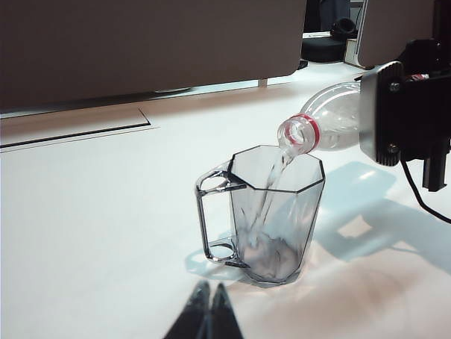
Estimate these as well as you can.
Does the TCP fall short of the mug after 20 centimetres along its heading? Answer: No
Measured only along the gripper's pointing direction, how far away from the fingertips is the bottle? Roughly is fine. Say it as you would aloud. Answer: Twenty centimetres
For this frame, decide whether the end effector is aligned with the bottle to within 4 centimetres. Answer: No
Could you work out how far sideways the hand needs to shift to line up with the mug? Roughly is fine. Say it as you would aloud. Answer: Right: three centimetres
